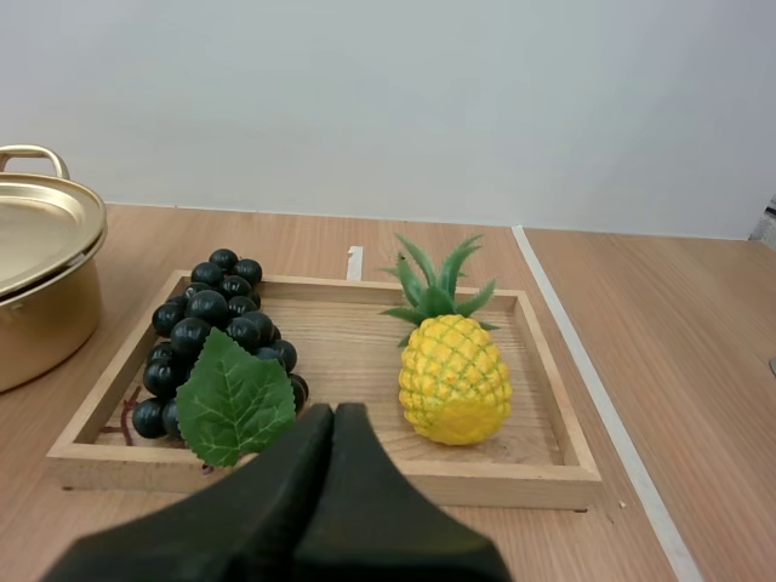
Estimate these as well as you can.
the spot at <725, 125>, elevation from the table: 0.12 metres.
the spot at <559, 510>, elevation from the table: 0.00 metres.
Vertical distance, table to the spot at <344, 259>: 0.00 metres.
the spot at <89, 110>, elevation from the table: 0.09 metres.
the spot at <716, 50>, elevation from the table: 0.18 metres.
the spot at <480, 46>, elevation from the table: 0.16 metres.
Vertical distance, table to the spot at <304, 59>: 0.15 metres.
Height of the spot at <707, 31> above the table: 0.19 metres.
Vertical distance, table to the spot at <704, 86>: 0.15 metres.
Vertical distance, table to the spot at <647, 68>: 0.16 metres.
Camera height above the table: 0.22 metres.
